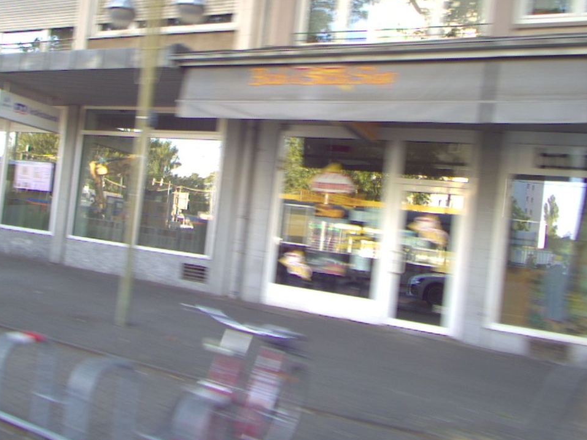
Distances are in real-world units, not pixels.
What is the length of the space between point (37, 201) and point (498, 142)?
28.7 feet

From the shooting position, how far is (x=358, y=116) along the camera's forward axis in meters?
7.17

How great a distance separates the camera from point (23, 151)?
1277cm

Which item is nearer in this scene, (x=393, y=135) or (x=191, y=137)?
(x=393, y=135)

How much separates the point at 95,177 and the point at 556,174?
8.31 m

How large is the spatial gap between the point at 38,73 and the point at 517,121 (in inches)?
276

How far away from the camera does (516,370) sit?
7.65 m

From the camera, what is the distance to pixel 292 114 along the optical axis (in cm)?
747

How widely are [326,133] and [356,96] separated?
98.8 inches

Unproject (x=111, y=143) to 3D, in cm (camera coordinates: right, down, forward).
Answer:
(-376, -152, 1213)

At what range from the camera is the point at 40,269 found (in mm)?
10811

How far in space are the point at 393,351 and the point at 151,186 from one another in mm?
5980

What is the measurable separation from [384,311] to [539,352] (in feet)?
6.80

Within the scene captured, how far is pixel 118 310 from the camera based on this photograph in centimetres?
801

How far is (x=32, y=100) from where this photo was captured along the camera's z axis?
452 inches

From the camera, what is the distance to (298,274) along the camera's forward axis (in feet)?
32.1

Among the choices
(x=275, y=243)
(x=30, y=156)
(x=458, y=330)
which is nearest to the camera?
(x=458, y=330)

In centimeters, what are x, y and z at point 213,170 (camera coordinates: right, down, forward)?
(-148, -87, 1107)

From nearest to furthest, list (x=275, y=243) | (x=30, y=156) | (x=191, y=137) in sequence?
(x=275, y=243), (x=191, y=137), (x=30, y=156)

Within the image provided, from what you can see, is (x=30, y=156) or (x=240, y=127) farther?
(x=30, y=156)

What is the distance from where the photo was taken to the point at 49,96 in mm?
10999

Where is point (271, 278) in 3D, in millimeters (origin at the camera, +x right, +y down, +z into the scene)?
(-388, 933, 9990)
